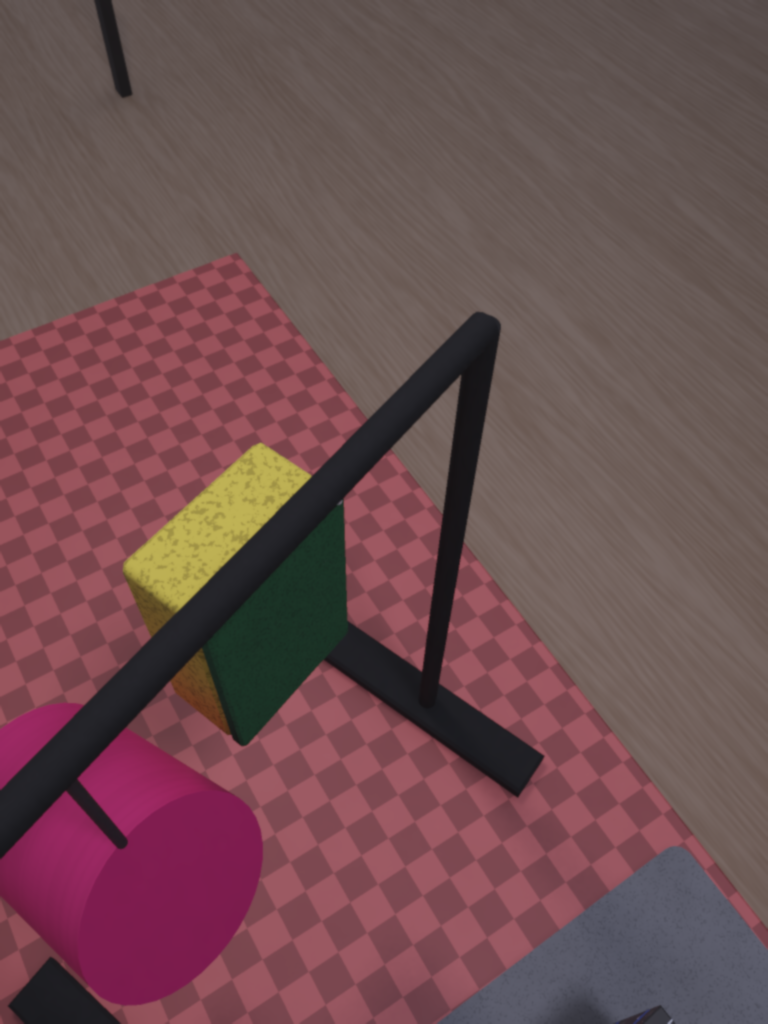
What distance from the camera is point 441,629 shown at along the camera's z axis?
48.4cm

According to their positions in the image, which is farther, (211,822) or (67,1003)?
(67,1003)

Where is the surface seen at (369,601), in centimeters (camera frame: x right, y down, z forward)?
(-1.0, 6.3, 63.3)

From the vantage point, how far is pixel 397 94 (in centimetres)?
253.9

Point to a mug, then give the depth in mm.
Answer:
[139,889], 286 mm

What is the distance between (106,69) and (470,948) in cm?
270.7

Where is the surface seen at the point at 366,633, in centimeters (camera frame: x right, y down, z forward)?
(-1.2, 8.2, 60.8)

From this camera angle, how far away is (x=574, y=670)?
1556 mm

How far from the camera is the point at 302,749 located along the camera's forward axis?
1.876 ft

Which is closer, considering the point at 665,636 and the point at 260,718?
the point at 260,718

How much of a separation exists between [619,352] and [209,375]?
1.43 meters

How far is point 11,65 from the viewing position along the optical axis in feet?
8.47

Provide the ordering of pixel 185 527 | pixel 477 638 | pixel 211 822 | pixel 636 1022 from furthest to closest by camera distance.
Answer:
1. pixel 477 638
2. pixel 636 1022
3. pixel 211 822
4. pixel 185 527

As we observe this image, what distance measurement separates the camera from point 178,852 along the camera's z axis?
0.30 metres

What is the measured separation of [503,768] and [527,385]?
1.46 m

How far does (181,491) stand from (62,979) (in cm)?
33.4

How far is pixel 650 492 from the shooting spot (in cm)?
177.4

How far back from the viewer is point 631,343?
2.00 metres
